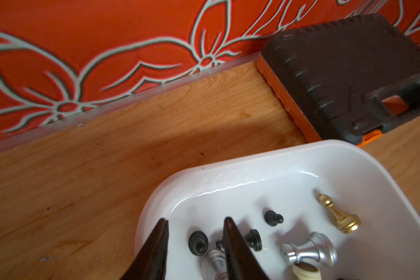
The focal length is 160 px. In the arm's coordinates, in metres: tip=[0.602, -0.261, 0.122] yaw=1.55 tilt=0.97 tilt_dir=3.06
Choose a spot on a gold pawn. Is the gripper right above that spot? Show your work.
Gold pawn: pixel (339, 217)
Going straight down, the gripper lands at: (188, 226)
Error right in the image ≈ 0.175 m
Error up in the image ≈ 0.009 m
Image right, in the arm's axes = (cos(yaw), sin(yaw)) = (cos(1.55), sin(1.55)) = (0.021, 1.000)
Image up, in the arm's axes = (-sin(yaw), cos(yaw)) = (-1.000, 0.021)
Move = error right * image right + error up * image up = 0.175 * (0.021, 1.000) + 0.009 * (-1.000, 0.021) = (-0.005, 0.175) m
New position = tip + move = (0.602, -0.261) + (-0.005, 0.175) = (0.597, -0.086) m
Distance to move = sqrt((-0.005)^2 + 0.175^2) = 0.175 m
Lined up (within 0.02 m)? 0.175 >= 0.02, so no
